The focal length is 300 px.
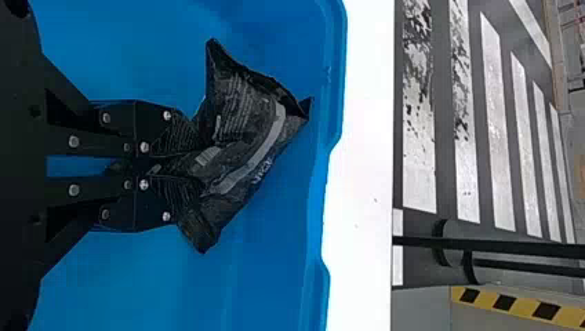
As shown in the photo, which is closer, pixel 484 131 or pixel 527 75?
pixel 484 131

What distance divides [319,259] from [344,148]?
159 millimetres

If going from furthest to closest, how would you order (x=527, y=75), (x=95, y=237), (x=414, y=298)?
(x=527, y=75), (x=414, y=298), (x=95, y=237)

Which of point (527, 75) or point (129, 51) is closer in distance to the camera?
point (129, 51)

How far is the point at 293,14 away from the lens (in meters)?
0.231

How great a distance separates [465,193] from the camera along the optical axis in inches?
92.59

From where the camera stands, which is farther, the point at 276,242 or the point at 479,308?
the point at 479,308

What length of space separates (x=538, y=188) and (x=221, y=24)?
4.781 m

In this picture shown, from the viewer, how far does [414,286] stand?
1735 mm

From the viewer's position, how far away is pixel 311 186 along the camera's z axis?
0.201 meters

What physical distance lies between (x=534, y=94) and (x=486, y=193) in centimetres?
278.9

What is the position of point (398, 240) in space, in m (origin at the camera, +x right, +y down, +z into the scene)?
(0.509, 0.387, 1.509)

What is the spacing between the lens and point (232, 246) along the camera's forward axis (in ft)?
0.740

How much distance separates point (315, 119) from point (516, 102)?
14.517ft

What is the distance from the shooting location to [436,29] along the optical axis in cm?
240.6

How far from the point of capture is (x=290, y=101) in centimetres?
18.1

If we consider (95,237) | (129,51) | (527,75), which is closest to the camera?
(95,237)

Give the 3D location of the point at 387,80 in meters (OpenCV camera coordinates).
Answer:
(0.119, -0.111, 0.398)

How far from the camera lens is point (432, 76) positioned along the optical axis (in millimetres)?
2232

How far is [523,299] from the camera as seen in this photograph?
167.9 cm

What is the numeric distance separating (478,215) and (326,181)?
107.04 inches

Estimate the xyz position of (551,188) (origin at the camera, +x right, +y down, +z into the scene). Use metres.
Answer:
(3.610, 0.345, 4.220)

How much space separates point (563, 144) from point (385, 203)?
669.6 cm
